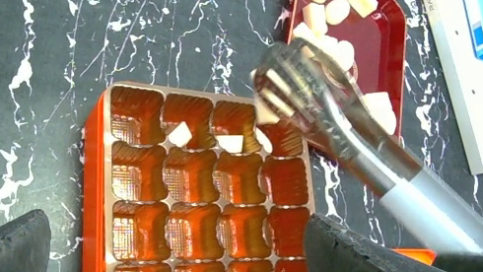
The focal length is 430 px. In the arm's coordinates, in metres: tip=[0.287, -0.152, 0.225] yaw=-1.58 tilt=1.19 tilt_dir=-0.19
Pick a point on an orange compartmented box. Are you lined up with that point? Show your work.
Orange compartmented box: at (197, 211)
Where the gripper would land if lowered straight down: (68, 259)
Error right in the picture ≈ 0.096 m
Error up in the picture ≈ 0.040 m
Picture right, in the arm's axes = (cos(yaw), sin(yaw)) = (cos(-1.58), sin(-1.58)) = (-0.009, -1.000)
Picture up, in the arm's axes = (-sin(yaw), cos(yaw)) = (1.000, -0.009)
Move = error right · picture right + error up · picture up = 0.096 · (-0.009, -1.000) + 0.040 · (1.000, -0.009) = (0.039, -0.096) m
Target = tip + move = (0.287, -0.152) + (0.039, -0.096) = (0.326, -0.248) m
Length of the move = √(0.039² + (-0.096)²) = 0.104 m
Lined up (within 0.02 m)? 0.104 ≥ 0.02, so no
